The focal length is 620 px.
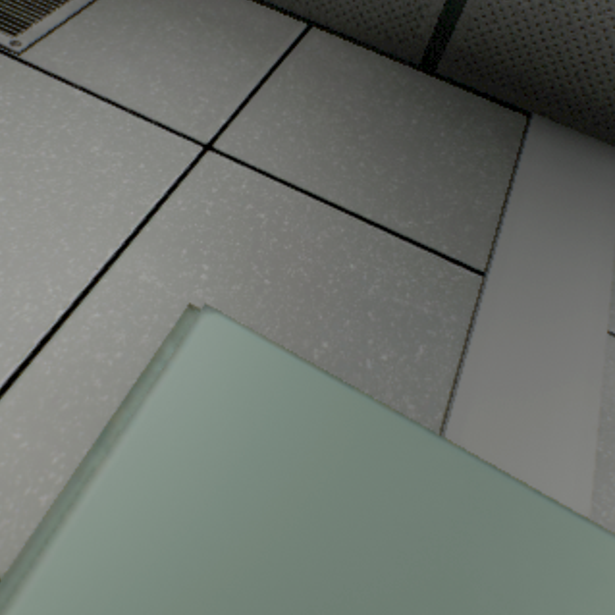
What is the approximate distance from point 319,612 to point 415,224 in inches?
37.4

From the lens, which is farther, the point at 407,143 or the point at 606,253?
the point at 407,143

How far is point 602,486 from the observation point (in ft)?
4.25

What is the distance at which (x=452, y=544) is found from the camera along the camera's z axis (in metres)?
0.98

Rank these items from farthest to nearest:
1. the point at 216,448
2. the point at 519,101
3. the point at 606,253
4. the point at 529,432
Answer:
the point at 519,101 > the point at 606,253 > the point at 529,432 > the point at 216,448

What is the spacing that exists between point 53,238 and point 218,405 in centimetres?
63

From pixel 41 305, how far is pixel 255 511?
2.08 feet

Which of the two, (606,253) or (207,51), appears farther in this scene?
(207,51)

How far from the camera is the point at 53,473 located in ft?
3.60

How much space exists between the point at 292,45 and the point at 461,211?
2.53 feet

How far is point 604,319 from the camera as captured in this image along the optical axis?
1.49 metres

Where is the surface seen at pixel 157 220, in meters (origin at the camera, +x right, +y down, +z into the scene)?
(-0.35, -0.21, 1.41)

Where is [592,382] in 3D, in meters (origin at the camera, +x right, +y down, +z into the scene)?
(0.61, 0.15, 1.39)

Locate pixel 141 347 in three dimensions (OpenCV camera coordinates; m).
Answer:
(-0.33, 0.07, 1.24)

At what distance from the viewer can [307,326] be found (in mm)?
1347

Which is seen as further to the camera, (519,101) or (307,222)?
(519,101)

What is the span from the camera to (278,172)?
156 cm

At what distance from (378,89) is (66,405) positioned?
4.15ft

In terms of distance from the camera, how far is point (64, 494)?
2.98 ft

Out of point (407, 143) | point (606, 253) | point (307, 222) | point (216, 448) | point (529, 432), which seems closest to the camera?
point (216, 448)

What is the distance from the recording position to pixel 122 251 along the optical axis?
1.34m

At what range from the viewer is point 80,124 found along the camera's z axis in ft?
4.95

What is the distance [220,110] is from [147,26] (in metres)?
0.42
